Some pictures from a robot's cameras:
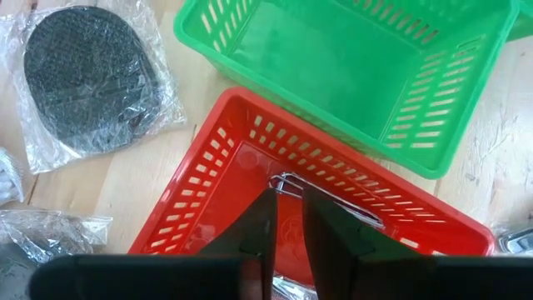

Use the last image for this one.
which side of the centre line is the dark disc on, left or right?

left

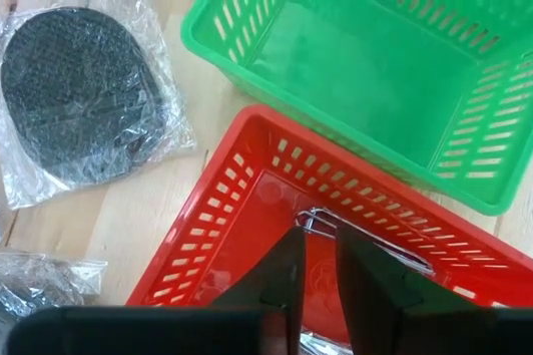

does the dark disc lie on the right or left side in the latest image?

left

